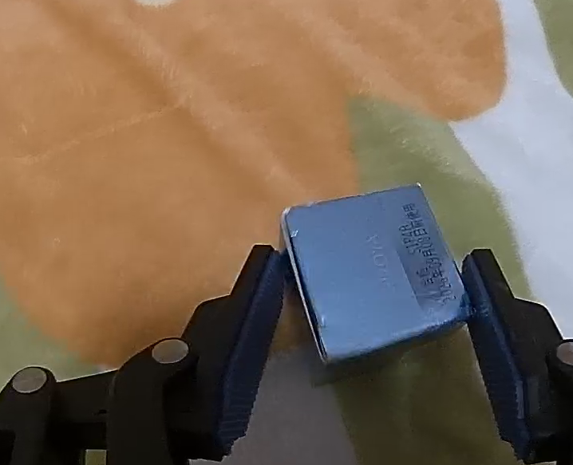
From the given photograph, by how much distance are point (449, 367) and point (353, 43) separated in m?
0.12

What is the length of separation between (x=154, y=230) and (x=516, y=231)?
116 mm

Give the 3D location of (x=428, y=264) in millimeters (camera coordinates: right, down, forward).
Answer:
(32, 8, 108)

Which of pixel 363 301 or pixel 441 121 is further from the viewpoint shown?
pixel 441 121

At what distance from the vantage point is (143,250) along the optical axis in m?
0.14

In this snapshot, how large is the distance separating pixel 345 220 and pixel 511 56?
0.12 meters

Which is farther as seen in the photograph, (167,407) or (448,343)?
(448,343)

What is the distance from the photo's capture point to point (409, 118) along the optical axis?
0.16 metres

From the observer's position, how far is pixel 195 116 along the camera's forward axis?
15.2 cm

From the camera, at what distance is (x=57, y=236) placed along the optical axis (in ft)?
0.46

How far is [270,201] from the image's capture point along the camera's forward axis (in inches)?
5.88

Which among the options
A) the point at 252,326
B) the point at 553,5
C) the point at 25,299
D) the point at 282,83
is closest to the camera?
the point at 252,326

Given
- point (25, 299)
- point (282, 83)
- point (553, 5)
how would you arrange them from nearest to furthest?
point (25, 299) → point (282, 83) → point (553, 5)

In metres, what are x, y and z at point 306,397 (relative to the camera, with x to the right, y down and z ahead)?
(0.004, 0.046, 0.132)

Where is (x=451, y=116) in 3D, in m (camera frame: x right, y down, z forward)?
(0.059, -0.041, 0.165)

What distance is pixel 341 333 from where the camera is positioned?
0.10 m

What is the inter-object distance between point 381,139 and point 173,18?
86mm

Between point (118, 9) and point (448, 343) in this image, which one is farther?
point (118, 9)

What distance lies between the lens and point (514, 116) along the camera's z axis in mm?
169

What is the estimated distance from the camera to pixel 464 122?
0.17 metres

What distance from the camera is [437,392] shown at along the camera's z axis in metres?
0.13

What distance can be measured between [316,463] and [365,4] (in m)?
0.16

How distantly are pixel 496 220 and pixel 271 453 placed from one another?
0.10 meters
